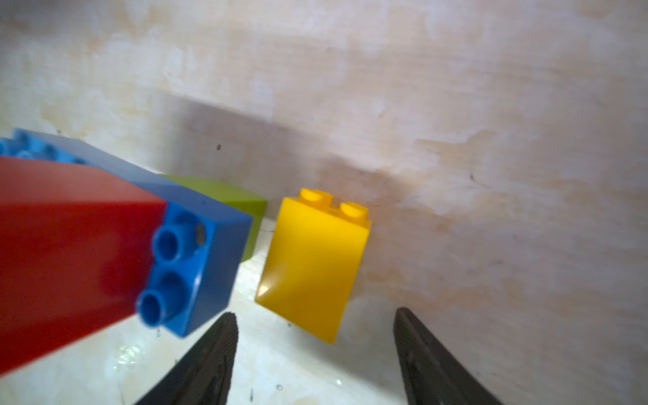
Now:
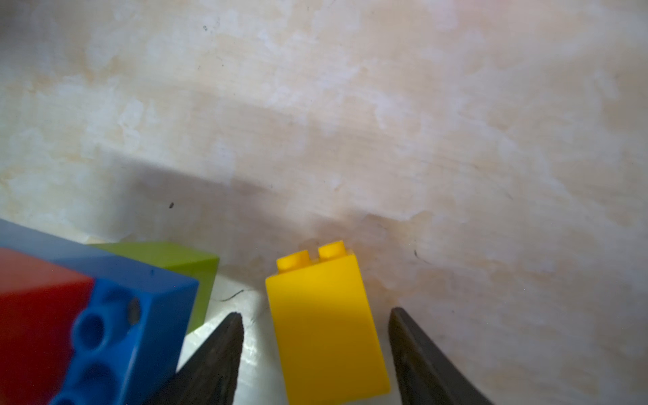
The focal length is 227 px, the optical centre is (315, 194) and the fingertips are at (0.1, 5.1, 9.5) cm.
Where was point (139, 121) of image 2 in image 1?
[181, 69]
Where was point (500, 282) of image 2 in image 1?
[576, 204]
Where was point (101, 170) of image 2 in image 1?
[155, 120]
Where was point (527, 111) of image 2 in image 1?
out of view
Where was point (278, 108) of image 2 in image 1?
[314, 34]
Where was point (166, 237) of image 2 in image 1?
[218, 177]
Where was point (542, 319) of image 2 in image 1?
[630, 243]
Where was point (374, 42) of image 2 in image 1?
out of view
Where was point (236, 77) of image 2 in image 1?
[268, 7]
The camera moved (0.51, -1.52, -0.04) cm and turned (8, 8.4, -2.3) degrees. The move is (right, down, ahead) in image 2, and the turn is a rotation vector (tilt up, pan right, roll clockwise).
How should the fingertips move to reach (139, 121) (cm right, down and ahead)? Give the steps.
In image 1: (181, 69)
Lens distortion: small, but non-square pixels can throw off triangulation
Depth ≈ 13.2 cm
Right of the camera ≈ -10.2 cm
Down from the camera ≈ -4.0 cm
Offset = (right, down, depth) − fingertips = (-10.2, -4.0, 13.2) − (0.1, 5.1, 9.5) = (-10.3, -9.1, 3.7) cm
Is that point where the fingertips would close? no
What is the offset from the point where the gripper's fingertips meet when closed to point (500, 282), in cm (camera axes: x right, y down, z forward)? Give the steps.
In image 1: (576, 204)
Lens distortion: small, but non-square pixels can throw off triangulation
Depth ≈ 9.6 cm
Right of the camera ≈ 7.9 cm
Down from the camera ≈ 3.5 cm
Offset = (right, down, depth) − fingertips = (7.9, 3.5, 9.6) − (0.1, 5.1, 9.5) = (7.8, -1.6, 0.1) cm
Is that point where the fingertips would close? no
